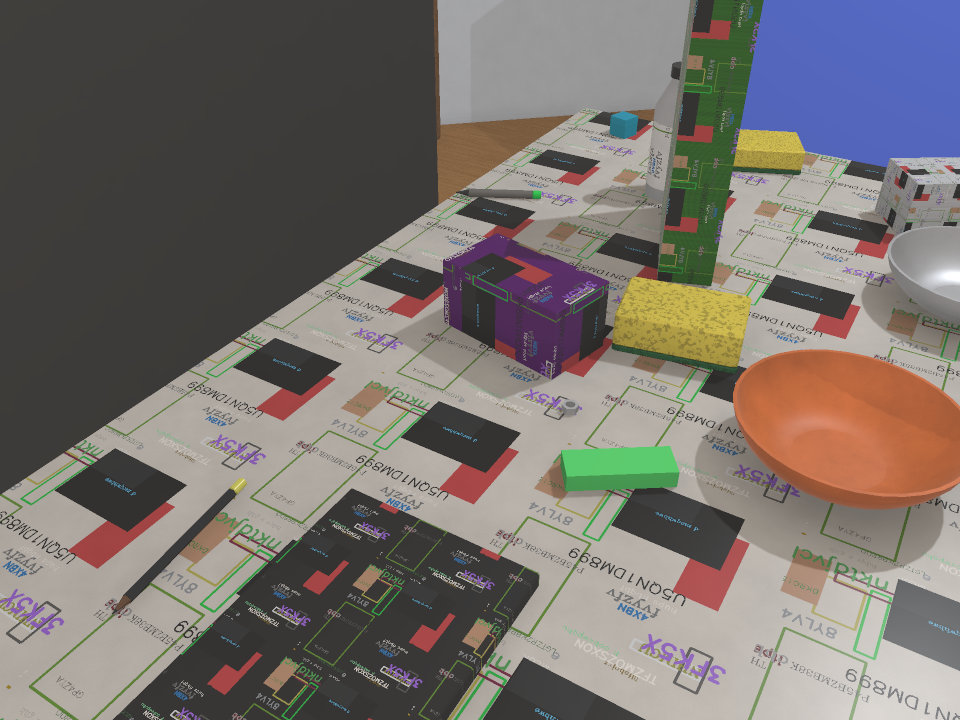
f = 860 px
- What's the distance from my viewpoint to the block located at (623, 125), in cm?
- 123.5 centimeters
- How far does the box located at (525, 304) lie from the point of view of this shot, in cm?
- 74.8 centimeters
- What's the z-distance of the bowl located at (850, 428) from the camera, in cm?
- 70.6 centimeters
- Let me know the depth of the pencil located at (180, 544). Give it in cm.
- 59.7 centimeters
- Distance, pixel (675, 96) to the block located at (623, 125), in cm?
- 23.3 centimeters
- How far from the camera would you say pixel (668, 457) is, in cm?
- 66.0 centimeters
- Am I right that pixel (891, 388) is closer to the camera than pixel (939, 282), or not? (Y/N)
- Y
